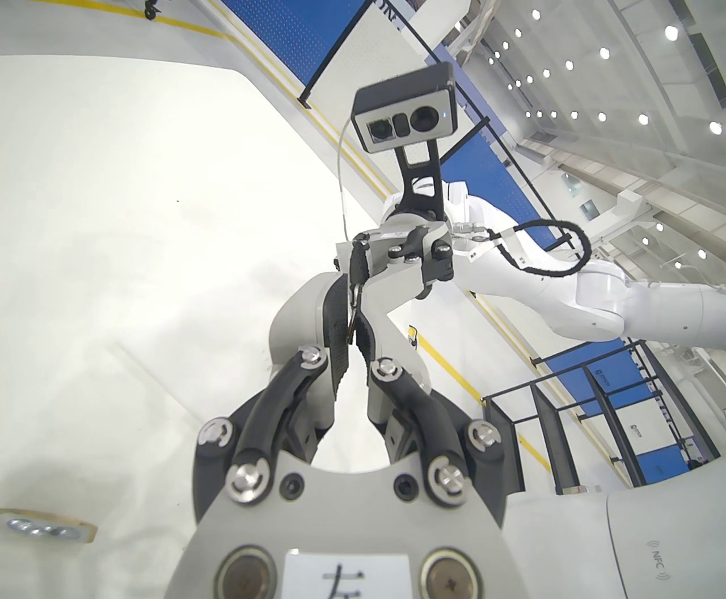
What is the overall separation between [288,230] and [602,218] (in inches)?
233.10

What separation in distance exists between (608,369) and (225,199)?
4264 mm

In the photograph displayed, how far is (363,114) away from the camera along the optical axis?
174 millimetres

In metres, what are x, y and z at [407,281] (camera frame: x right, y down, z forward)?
(0.034, -0.012, 0.168)

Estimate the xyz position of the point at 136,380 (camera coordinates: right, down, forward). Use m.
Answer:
(-0.154, 0.058, 0.187)

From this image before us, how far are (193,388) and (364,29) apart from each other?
330.6cm

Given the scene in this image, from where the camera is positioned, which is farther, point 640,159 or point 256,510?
point 640,159

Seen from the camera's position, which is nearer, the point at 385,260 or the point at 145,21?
the point at 385,260

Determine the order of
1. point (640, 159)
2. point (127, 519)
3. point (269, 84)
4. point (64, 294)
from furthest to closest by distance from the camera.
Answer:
point (640, 159), point (269, 84), point (64, 294), point (127, 519)

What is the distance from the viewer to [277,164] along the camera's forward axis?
18.25 inches

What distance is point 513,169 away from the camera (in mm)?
2731

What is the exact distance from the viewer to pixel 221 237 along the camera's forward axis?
0.30 metres

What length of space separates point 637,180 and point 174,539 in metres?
6.87

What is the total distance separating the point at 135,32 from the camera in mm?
1462

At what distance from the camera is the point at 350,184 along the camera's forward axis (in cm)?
258.7

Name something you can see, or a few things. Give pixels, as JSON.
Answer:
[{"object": "key", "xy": [353, 303]}]

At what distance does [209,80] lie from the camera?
438 mm

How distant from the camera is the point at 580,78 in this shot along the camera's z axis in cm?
417.6
